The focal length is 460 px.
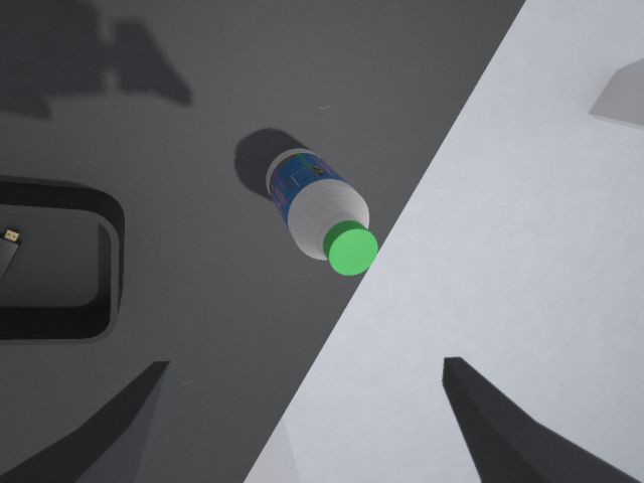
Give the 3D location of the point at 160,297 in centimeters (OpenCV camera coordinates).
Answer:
(-14.0, 4.8, 39.5)

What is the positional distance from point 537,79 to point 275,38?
52.14 inches

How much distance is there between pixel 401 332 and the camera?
5.546 feet

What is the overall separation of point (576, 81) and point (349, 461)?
1660 mm

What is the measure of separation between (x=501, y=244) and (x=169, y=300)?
57.92 inches

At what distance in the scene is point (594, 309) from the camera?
195.0cm

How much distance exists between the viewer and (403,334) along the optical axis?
1.70 metres

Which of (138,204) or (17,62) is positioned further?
(138,204)

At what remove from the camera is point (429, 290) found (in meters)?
1.64

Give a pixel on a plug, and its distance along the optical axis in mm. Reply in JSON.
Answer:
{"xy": [8, 250], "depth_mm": 333}

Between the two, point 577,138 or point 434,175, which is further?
point 577,138

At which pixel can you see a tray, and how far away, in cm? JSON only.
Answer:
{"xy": [60, 265], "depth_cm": 35.6}

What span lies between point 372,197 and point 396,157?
4.1 cm

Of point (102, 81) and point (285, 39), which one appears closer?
point (102, 81)

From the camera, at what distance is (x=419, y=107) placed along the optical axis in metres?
0.39

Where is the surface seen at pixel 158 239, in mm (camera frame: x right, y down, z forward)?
(-134, -1, 373)

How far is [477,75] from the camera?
0.39m

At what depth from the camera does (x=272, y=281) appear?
1.378 ft

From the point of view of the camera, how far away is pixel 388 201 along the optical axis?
419mm

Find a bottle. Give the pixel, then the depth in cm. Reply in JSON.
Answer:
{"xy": [322, 211], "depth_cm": 27.8}
